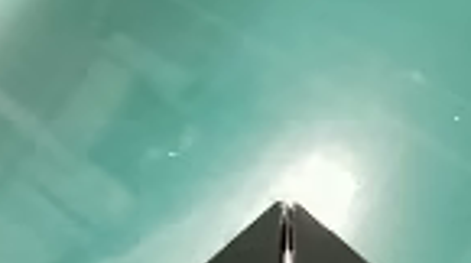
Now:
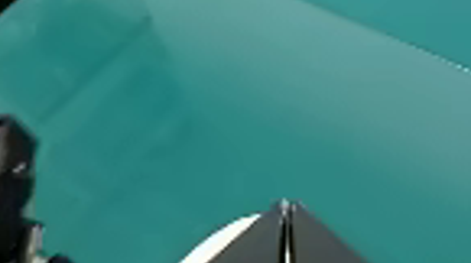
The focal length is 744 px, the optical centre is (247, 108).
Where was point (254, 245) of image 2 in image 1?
on the gripper
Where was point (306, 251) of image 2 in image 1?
on the gripper
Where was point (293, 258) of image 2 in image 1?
on the gripper
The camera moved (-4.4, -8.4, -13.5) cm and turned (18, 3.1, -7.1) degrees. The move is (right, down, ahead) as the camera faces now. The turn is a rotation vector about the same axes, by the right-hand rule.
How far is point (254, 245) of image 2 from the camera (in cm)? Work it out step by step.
In image 1: it moves with the camera, so can't triangulate
Estimated depth ≈ 14.1 cm
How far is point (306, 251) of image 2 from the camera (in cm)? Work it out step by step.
In image 1: it moves with the camera, so can't triangulate
Estimated depth ≈ 13.8 cm
